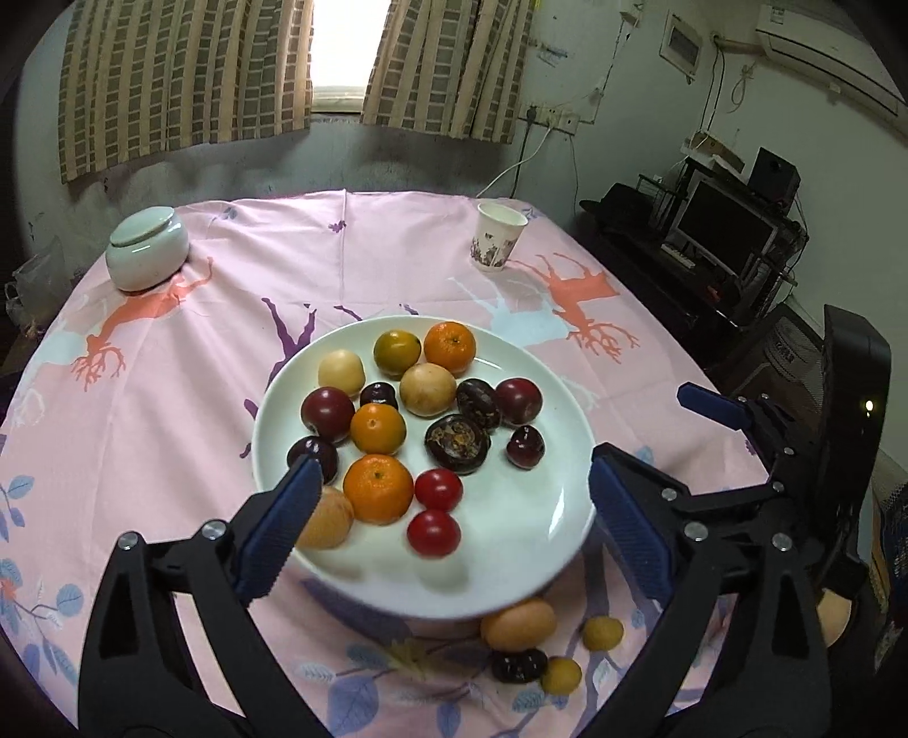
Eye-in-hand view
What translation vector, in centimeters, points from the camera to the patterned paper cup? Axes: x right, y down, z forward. [5.9, -16.5, 44.4]
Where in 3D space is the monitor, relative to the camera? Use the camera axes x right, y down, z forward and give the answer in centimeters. [111.9, -54.1, 102.2]
